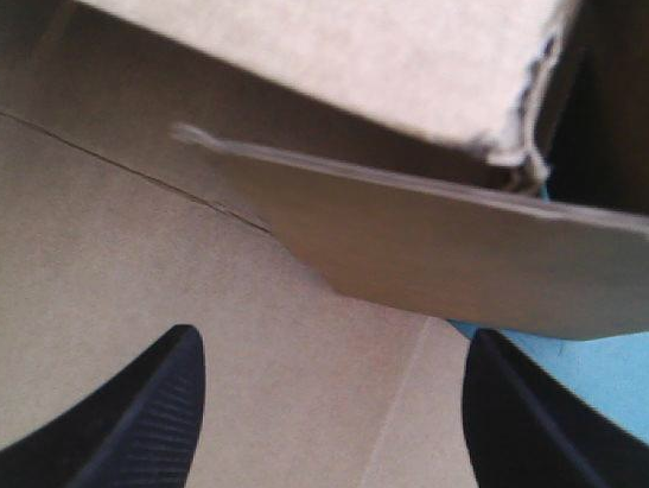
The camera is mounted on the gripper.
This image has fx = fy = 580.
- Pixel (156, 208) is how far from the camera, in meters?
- 0.281 meters
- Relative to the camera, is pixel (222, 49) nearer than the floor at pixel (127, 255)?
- Yes
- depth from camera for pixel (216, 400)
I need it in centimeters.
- 26.5 centimeters
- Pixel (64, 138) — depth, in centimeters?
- 29.6 centimeters
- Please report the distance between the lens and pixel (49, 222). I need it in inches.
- 11.4 inches
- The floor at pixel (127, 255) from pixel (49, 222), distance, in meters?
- 0.045 meters
